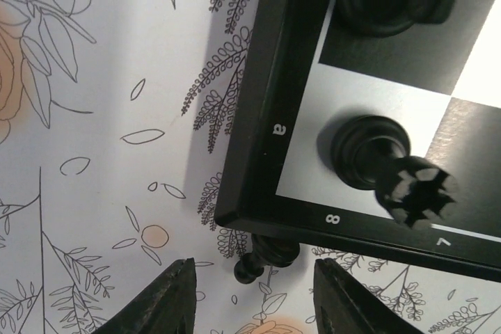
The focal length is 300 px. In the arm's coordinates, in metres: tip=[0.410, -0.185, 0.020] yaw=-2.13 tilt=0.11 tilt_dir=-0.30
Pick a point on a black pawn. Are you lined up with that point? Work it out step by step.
Black pawn: pixel (266, 256)
Where the gripper would land: (254, 263)
Offset right in the image: about 0.004 m
Offset up in the image: about 0.007 m
Image right, in the arm's axes = (cos(yaw), sin(yaw)) = (cos(-2.13), sin(-2.13)) = (-0.531, -0.848)
Image up, in the arm's axes = (-sin(yaw), cos(yaw)) = (0.848, -0.531)
Move = offset right * image right + offset up * image up = 0.004 * (-0.531, -0.848) + 0.007 * (0.848, -0.531) = (0.004, -0.007) m
New position = tip + move = (0.410, -0.185) + (0.004, -0.007) = (0.414, -0.192) m
Distance to move = sqrt(0.004^2 + (-0.007)^2) = 0.008 m
Lined up (within 0.02 m)? 0.008 < 0.02, so yes
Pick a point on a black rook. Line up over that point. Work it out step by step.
Black rook: pixel (398, 174)
Where the gripper would land: (254, 263)
Offset right in the image: about 0.025 m
Offset up in the image: about 0.046 m
Image right, in the arm's axes = (cos(yaw), sin(yaw)) = (cos(-2.13), sin(-2.13)) = (-0.531, -0.848)
Image up, in the arm's axes = (-sin(yaw), cos(yaw)) = (0.848, -0.531)
Move = offset right * image right + offset up * image up = 0.025 * (-0.531, -0.848) + 0.046 * (0.848, -0.531) = (0.026, -0.046) m
New position = tip + move = (0.410, -0.185) + (0.026, -0.046) = (0.436, -0.231) m
Distance to move = sqrt(0.026^2 + (-0.046)^2) = 0.053 m
Lined up before moving (within 0.02 m)? 0.053 >= 0.02, so no
